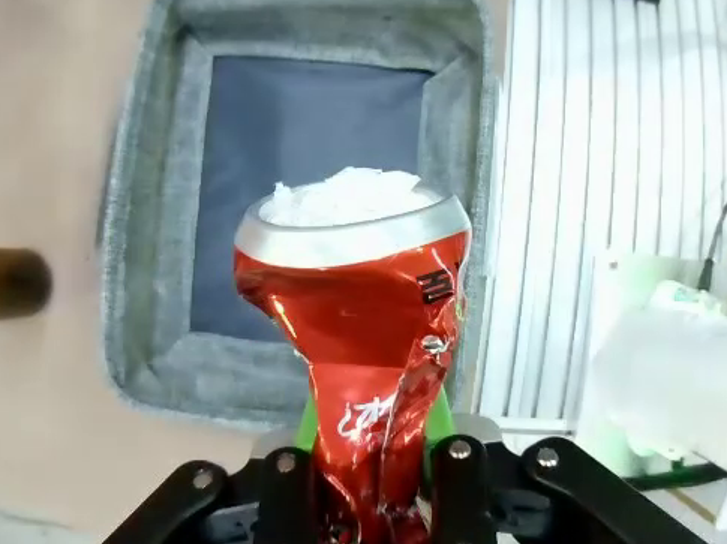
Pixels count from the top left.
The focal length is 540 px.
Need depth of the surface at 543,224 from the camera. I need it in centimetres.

40.0 cm.

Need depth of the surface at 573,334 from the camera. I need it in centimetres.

40.0 cm.

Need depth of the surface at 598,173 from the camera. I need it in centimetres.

40.2 cm.

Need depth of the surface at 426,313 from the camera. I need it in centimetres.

10.7 cm.

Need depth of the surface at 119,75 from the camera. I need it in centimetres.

38.0 cm.

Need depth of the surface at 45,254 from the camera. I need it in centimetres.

37.5 cm.

